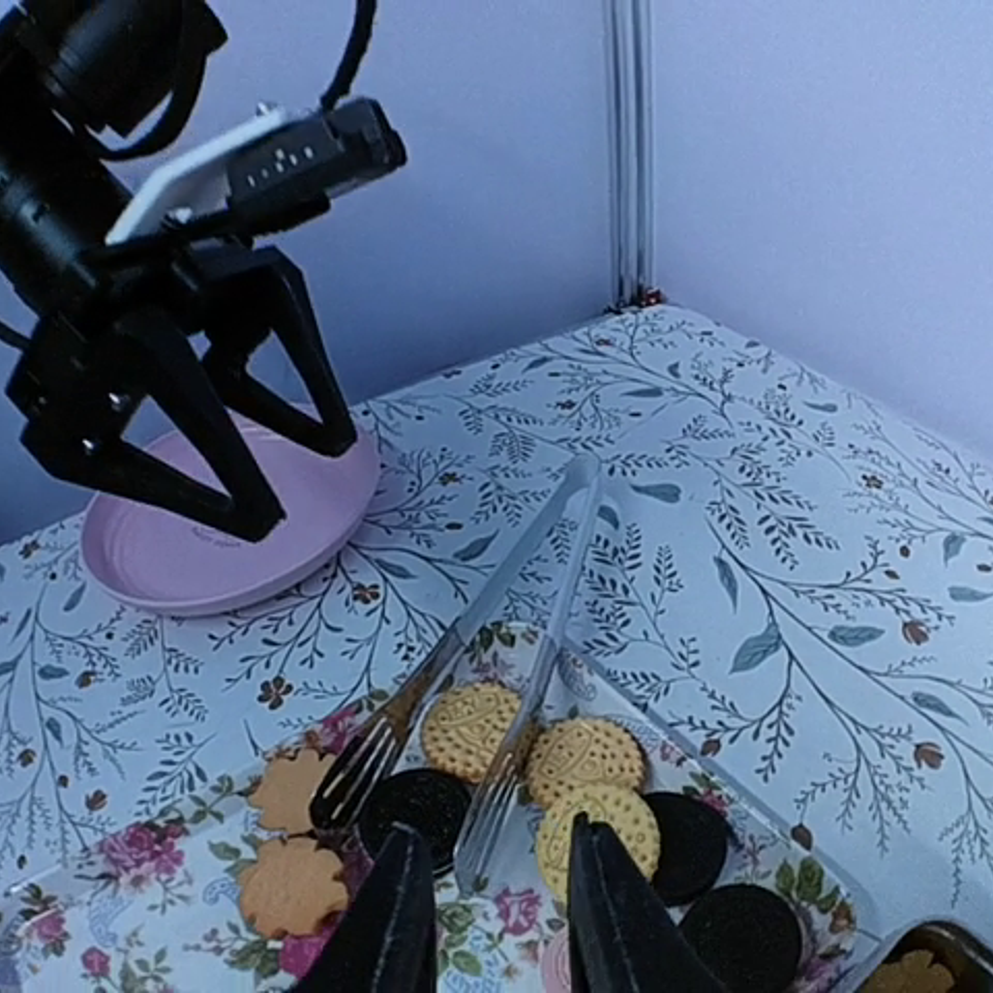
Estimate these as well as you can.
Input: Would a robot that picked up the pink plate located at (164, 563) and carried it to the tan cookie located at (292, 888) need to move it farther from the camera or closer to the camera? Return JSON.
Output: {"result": "closer"}
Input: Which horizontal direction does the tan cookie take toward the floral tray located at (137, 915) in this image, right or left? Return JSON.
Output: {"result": "left"}
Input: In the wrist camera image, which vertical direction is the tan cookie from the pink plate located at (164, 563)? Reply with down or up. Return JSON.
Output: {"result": "down"}
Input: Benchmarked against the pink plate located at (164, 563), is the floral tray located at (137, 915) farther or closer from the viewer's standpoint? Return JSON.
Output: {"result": "closer"}
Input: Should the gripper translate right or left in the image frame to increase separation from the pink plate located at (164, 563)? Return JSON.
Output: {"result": "right"}
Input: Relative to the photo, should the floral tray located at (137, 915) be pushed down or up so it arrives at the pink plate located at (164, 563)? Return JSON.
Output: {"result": "up"}
